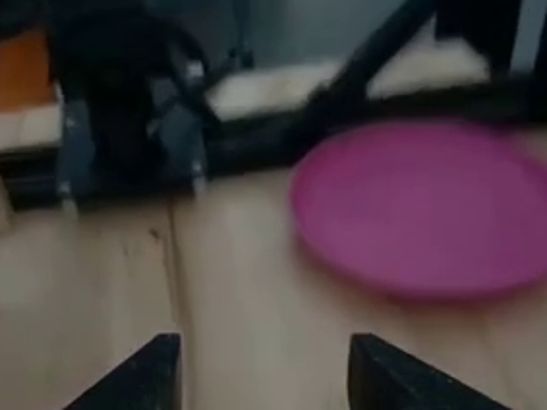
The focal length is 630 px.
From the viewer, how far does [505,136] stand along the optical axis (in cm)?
57.1

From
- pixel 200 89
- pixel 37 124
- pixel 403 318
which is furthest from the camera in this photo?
pixel 37 124

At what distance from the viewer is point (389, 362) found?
3.63 inches

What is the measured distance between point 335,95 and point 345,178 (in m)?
0.07

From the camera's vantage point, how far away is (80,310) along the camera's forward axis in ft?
1.37

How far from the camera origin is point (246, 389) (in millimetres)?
360

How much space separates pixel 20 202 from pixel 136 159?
0.354 feet

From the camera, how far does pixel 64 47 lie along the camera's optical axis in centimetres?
43.4

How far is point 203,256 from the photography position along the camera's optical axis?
0.46m

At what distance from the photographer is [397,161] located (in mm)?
520

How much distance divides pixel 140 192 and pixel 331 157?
156 mm

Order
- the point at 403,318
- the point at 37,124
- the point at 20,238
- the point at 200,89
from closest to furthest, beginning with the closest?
the point at 403,318 → the point at 20,238 → the point at 200,89 → the point at 37,124

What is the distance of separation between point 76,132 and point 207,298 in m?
0.22

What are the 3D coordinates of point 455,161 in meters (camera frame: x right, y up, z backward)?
(0.142, 0.033, -0.515)

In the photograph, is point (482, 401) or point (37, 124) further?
point (37, 124)

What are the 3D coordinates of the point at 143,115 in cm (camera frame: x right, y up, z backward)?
(-10.2, 7.0, -49.2)

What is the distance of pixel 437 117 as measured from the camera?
1.901 ft

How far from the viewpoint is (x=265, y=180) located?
0.54 m

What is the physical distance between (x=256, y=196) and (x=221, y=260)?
81 mm

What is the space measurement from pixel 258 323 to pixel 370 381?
0.31 meters

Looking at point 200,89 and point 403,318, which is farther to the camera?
point 200,89

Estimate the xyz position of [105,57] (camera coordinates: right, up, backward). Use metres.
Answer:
(-0.120, 0.105, -0.447)

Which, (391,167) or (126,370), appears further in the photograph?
(391,167)
